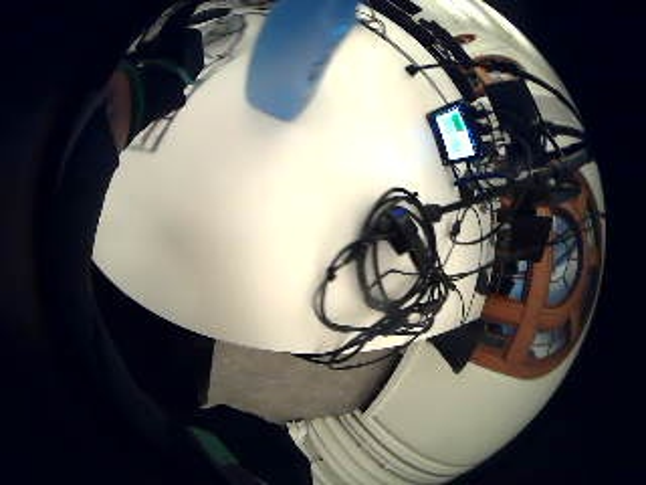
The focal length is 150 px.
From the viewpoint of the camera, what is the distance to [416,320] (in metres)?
0.232

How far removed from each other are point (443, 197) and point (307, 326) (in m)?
0.308

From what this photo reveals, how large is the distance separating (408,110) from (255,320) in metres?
0.406

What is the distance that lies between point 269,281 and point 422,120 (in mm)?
392

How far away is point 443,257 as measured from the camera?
0.838 ft

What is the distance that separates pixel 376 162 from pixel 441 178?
6.70 inches

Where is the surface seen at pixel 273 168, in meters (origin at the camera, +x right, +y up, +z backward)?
(-0.051, 0.061, -0.133)

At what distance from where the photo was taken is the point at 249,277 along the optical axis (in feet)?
0.413

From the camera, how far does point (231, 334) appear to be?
117mm

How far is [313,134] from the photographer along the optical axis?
0.148 metres

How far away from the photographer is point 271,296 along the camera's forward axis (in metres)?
0.132

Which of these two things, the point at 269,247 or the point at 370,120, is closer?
the point at 269,247

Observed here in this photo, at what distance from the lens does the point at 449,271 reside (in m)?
0.267

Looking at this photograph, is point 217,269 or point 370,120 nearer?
point 217,269

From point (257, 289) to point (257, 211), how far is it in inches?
2.85

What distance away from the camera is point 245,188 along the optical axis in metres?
0.124

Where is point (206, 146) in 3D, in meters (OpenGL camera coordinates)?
(-0.117, 0.084, -0.108)

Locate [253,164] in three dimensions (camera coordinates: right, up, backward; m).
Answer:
(-0.069, 0.064, -0.126)

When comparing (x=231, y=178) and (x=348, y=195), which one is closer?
(x=231, y=178)

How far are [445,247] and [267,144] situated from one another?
341mm

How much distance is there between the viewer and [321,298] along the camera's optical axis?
144 mm
